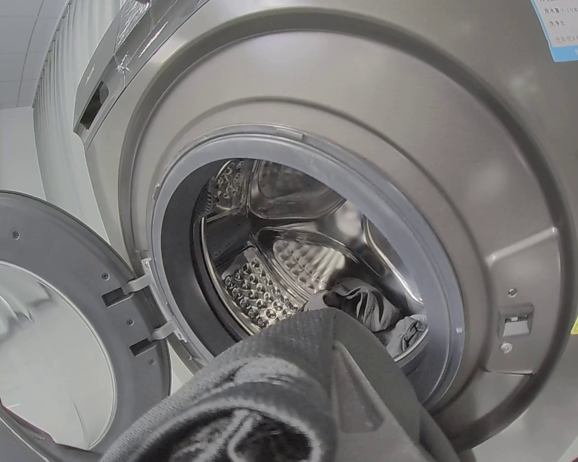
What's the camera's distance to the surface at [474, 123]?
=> It's roughly 85 millimeters from the lens.
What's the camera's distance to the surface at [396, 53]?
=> It's roughly 91 millimeters from the lens.
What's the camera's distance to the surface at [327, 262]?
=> It's roughly 506 millimeters from the lens.
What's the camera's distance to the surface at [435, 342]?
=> It's roughly 132 millimeters from the lens.
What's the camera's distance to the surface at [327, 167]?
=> It's roughly 129 millimeters from the lens.
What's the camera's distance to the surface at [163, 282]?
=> It's roughly 285 millimeters from the lens.
